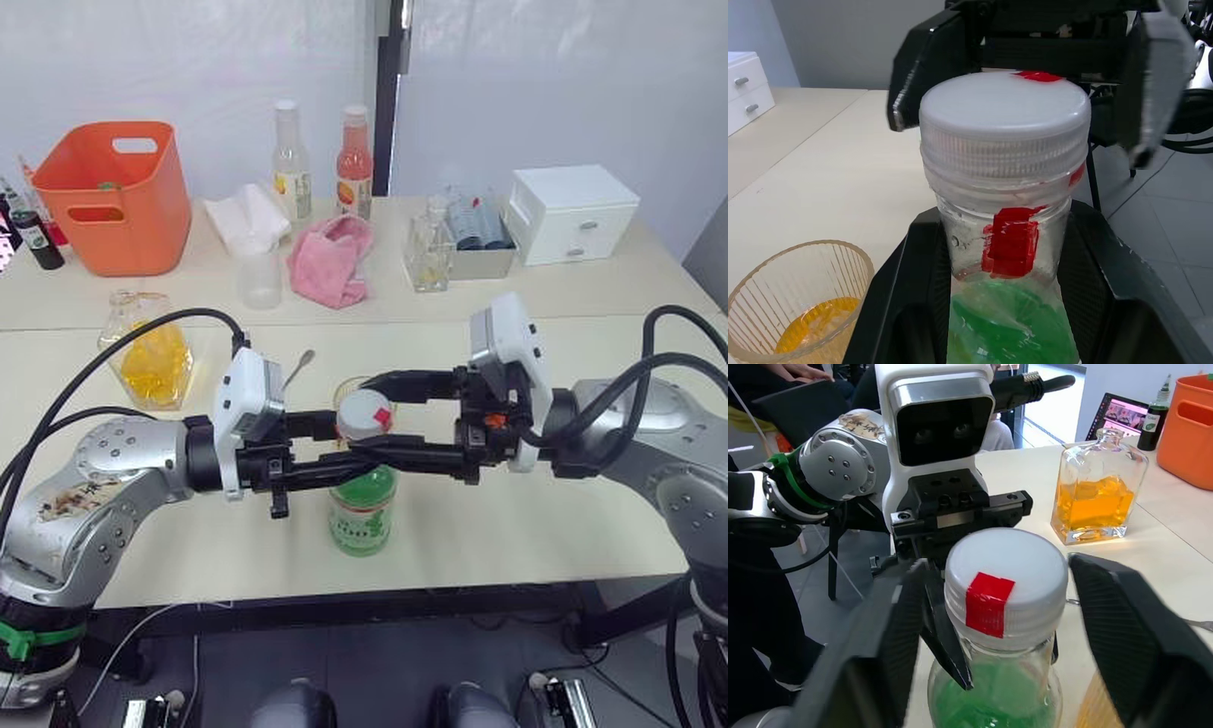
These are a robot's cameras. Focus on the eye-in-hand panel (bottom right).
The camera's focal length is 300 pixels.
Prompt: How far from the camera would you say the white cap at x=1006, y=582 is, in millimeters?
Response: 78 mm

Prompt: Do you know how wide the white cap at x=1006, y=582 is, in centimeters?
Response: 3 cm

